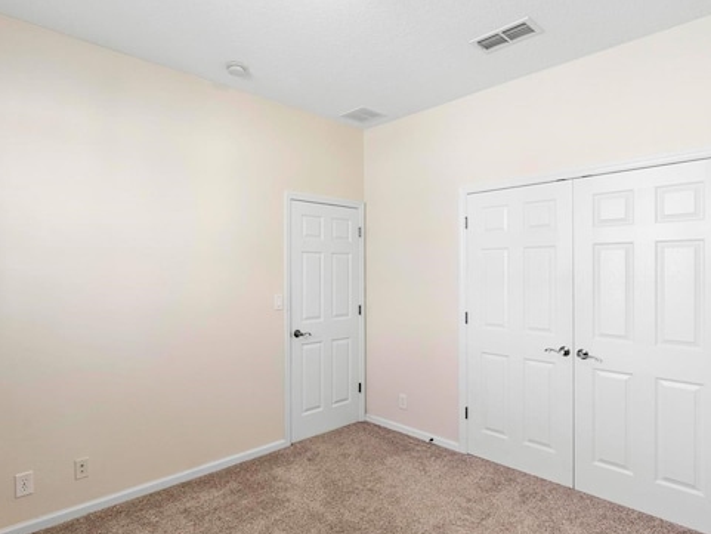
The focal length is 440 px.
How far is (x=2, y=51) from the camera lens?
2.35 metres

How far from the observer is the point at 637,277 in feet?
9.41

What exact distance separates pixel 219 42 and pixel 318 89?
93cm

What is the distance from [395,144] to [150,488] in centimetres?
348

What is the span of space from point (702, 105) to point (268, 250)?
297cm

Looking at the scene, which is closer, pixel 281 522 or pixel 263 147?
pixel 281 522

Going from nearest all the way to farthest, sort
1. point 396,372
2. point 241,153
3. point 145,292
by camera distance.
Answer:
point 145,292 < point 241,153 < point 396,372

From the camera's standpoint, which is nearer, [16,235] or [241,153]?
[16,235]

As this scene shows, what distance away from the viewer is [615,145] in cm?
298

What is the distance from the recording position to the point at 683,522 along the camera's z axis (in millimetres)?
2657

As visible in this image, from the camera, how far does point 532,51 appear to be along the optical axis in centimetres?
298

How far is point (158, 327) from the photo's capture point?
295 centimetres

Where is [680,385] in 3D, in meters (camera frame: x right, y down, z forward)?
(1.90, 0.70, 2.72)

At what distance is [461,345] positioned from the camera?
12.1 ft

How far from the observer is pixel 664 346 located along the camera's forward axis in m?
2.78

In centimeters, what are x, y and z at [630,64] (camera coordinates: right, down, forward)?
(171, -126, 293)

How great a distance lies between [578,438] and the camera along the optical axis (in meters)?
3.08

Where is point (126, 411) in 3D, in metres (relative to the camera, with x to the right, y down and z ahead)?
(-1.52, 0.96, 2.79)

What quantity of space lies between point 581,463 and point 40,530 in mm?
3407

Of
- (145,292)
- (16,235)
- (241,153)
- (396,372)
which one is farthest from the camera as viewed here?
(396,372)

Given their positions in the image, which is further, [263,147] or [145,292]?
[263,147]

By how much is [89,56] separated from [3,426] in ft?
7.41

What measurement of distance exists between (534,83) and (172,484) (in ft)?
12.7
